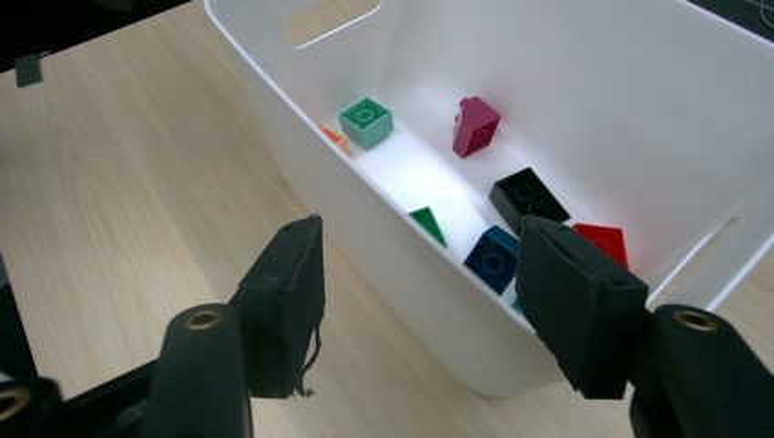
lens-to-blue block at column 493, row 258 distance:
25.9 cm
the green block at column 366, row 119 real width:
3.9 cm
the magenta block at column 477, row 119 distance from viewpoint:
30.4 cm
